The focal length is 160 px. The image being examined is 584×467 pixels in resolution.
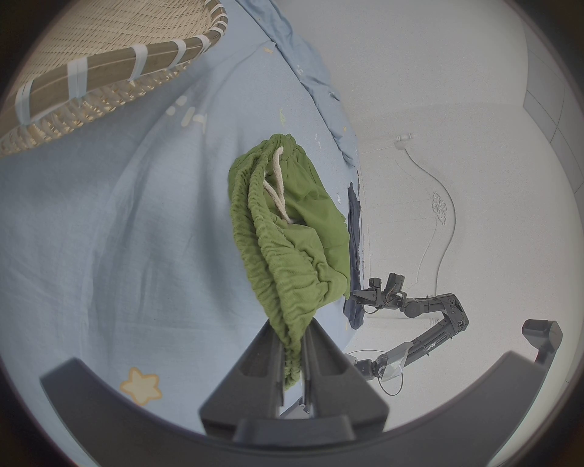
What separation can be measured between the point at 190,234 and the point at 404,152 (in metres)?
1.485

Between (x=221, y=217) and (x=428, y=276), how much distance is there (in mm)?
1083

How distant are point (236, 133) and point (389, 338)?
44.79 inches

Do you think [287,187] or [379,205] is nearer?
[287,187]

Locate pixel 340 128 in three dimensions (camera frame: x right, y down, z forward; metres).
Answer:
(0.231, -0.503, 0.647)

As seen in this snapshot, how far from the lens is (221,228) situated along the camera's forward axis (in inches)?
5.96

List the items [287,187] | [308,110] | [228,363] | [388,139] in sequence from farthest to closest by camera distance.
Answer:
[388,139]
[308,110]
[287,187]
[228,363]

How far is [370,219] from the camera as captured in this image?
3.394 feet

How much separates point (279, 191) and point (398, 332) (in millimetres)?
1051

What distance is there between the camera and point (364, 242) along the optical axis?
1.012m

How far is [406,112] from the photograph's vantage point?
3.670 feet

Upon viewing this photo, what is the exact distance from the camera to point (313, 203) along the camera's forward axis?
0.222m

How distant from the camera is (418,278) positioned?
0.759 m

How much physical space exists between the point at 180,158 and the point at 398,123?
182.5 centimetres

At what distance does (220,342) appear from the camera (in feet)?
0.423

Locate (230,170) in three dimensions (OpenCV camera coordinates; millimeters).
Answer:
(-69, -72, 163)

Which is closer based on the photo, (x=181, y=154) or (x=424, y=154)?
(x=181, y=154)

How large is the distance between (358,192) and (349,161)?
0.285 meters

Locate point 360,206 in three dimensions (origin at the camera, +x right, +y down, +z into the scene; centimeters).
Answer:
(50.5, -19.7, 109.1)

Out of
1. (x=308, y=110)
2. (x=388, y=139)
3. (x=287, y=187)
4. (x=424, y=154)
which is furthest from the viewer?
(x=388, y=139)

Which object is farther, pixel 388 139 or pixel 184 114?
pixel 388 139

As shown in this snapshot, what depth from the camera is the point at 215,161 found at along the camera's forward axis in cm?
14.8

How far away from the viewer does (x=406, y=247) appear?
84.8 centimetres
